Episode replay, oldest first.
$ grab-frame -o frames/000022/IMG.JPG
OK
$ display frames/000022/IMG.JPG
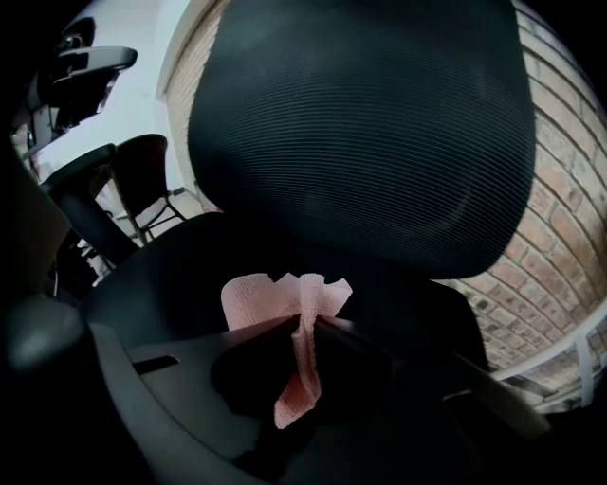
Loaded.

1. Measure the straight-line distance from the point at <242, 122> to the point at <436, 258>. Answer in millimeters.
293
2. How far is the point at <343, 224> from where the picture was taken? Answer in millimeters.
173
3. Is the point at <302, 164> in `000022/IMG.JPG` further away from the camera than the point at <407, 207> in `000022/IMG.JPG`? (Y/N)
Y
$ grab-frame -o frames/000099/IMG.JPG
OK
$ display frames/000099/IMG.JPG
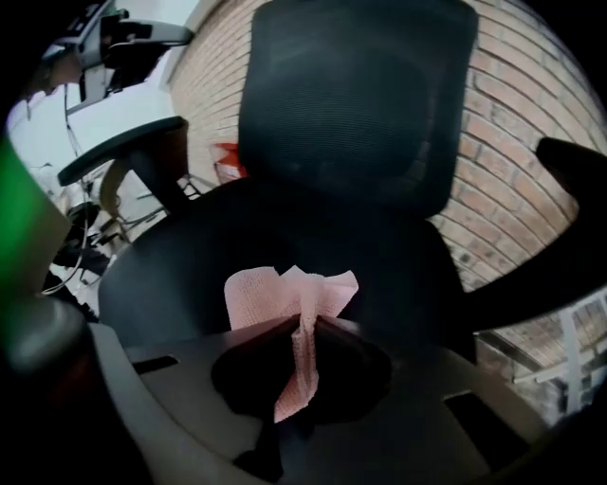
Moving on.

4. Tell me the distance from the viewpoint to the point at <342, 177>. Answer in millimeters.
284
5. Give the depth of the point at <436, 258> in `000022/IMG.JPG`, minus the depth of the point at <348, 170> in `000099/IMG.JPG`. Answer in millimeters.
-132
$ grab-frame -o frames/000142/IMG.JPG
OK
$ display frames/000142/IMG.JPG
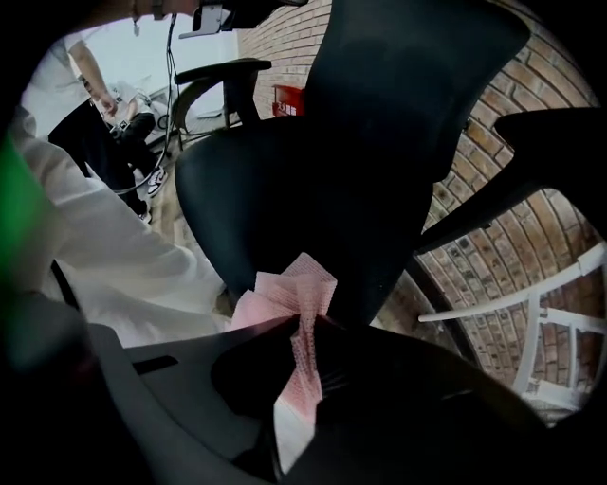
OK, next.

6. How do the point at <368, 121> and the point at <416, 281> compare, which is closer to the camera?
point at <368, 121>
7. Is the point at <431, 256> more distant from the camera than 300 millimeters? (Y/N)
Y
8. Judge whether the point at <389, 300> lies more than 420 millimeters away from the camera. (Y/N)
Y
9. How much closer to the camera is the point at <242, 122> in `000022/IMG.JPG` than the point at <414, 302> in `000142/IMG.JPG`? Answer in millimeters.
397
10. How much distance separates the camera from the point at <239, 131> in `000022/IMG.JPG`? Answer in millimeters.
148
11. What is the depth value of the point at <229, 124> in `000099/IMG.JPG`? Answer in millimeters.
718
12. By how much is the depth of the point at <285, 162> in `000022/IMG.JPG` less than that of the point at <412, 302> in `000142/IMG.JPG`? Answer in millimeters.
385
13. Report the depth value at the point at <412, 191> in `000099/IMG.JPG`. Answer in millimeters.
233
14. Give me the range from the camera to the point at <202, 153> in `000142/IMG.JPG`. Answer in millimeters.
262
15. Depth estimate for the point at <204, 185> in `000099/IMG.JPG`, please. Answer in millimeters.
1682
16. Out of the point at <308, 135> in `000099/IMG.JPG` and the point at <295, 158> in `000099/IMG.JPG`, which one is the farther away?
point at <295, 158> in `000099/IMG.JPG`
